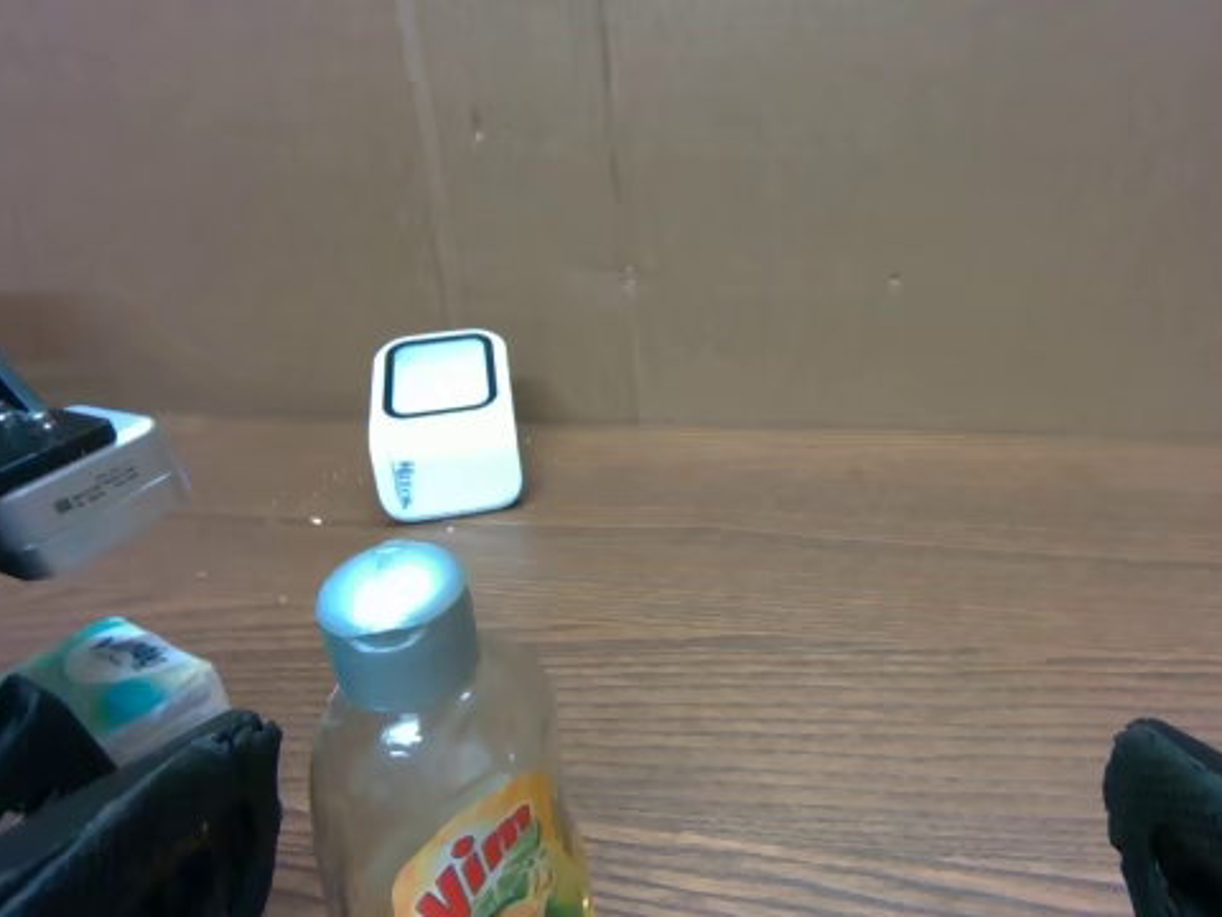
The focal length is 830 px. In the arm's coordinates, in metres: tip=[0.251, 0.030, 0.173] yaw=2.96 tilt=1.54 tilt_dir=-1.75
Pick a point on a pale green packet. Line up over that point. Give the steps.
Pale green packet: at (141, 689)
Where the gripper would land: below the image
Error right in the image ~ -0.160 m
Error up in the image ~ 0.101 m
Image right, in the arm's axes = (cos(yaw), sin(yaw)) = (cos(2.96), sin(2.96)) = (-0.984, 0.181)
Image up, in the arm's axes = (-sin(yaw), cos(yaw)) = (-0.181, -0.984)
Move = error right * image right + error up * image up = -0.160 * (-0.984, 0.181) + 0.101 * (-0.181, -0.984) = (0.139, -0.128) m
New position = tip + move = (0.251, 0.030) + (0.139, -0.128) = (0.390, -0.098) m
Distance to move = sqrt(0.139**2 + (-0.128)**2) = 0.189 m
Lined up before moving (within 0.02 m)? 0.189 >= 0.02, so no
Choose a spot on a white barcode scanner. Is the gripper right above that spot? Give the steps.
White barcode scanner: at (446, 457)
Where the gripper would land: below the image
Error right in the image ~ -0.174 m
Error up in the image ~ 0.387 m
Image right, in the arm's axes = (cos(yaw), sin(yaw)) = (cos(2.96), sin(2.96)) = (-0.984, 0.181)
Image up, in the arm's axes = (-sin(yaw), cos(yaw)) = (-0.181, -0.984)
Move = error right * image right + error up * image up = -0.174 * (-0.984, 0.181) + 0.387 * (-0.181, -0.984) = (0.101, -0.412) m
New position = tip + move = (0.251, 0.030) + (0.101, -0.412) = (0.352, -0.382) m
Distance to move = sqrt(0.101**2 + (-0.412)**2) = 0.424 m
Lined up (within 0.02 m)? 0.424 >= 0.02, so no
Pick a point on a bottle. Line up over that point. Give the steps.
Bottle: at (446, 836)
Where the gripper would land: below the image
Error right in the image ~ -0.062 m
Error up in the image ~ 0.054 m
Image right, in the arm's axes = (cos(yaw), sin(yaw)) = (cos(2.96), sin(2.96)) = (-0.984, 0.181)
Image up, in the arm's axes = (-sin(yaw), cos(yaw)) = (-0.181, -0.984)
Move = error right * image right + error up * image up = -0.062 * (-0.984, 0.181) + 0.054 * (-0.181, -0.984) = (0.051, -0.064) m
New position = tip + move = (0.251, 0.030) + (0.051, -0.064) = (0.302, -0.034) m
Distance to move = sqrt(0.051**2 + (-0.064)**2) = 0.082 m
Lined up before moving (within 0.02 m)? 0.082 >= 0.02, so no
